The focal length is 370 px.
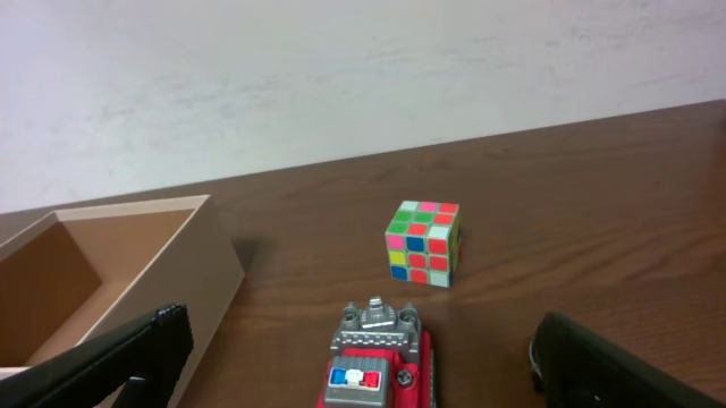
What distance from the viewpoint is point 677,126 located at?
0.517 meters

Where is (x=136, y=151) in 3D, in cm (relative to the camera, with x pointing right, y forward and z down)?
(-37.5, 61.5, -8.6)

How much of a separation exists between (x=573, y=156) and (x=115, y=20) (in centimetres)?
66.0

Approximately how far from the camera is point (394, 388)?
19.7 centimetres

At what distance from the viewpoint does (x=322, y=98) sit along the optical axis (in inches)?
22.47

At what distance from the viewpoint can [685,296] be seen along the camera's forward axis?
0.277 metres

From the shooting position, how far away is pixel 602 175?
44.4 centimetres

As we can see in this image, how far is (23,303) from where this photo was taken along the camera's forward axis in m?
0.337

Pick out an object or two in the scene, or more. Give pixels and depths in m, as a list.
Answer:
- colour cube (423, 244): 0.311 m
- red fire truck toy (381, 363): 0.185 m

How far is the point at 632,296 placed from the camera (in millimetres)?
286

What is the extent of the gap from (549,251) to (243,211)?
389 mm

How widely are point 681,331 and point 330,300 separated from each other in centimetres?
26.6

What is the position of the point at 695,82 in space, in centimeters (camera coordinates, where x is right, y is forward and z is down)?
(51.5, 55.9, -18.5)

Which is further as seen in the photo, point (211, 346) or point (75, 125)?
point (75, 125)

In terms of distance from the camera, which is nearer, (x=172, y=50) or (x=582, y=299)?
(x=582, y=299)

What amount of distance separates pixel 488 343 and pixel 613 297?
110 mm

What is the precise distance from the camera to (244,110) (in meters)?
0.579

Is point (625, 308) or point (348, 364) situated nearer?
point (348, 364)
